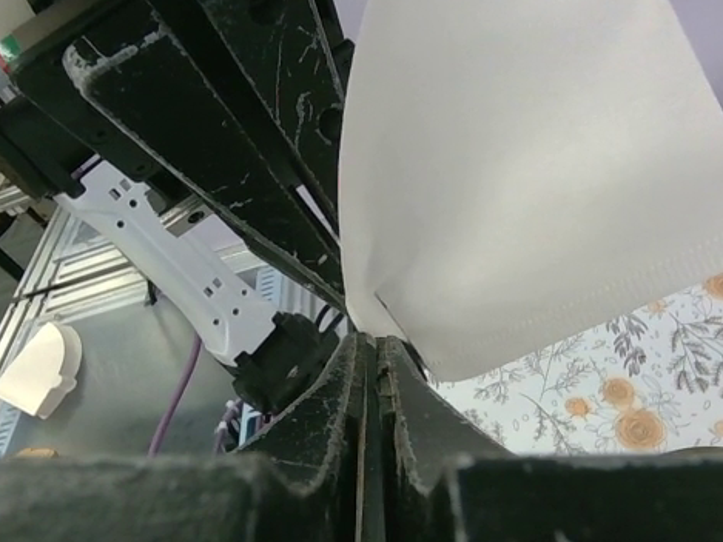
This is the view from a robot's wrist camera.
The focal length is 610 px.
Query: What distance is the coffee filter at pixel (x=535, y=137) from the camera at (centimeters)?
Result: 15.0
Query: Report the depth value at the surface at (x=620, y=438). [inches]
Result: 20.2
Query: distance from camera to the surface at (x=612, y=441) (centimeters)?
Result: 51.5
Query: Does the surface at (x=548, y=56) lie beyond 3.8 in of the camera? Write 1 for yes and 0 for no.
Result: 1
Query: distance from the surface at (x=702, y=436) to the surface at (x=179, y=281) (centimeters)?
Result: 44.9
